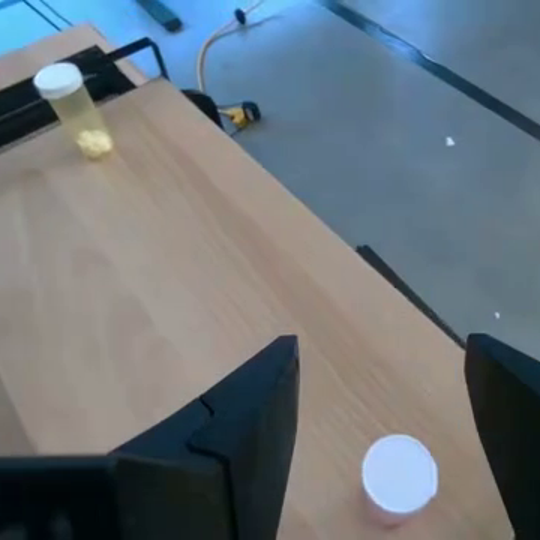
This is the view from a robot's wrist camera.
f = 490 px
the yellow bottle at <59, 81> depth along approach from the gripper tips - 23 centimeters
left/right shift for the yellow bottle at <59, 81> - Left: 19 centimeters
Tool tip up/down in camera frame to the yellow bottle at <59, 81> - Up
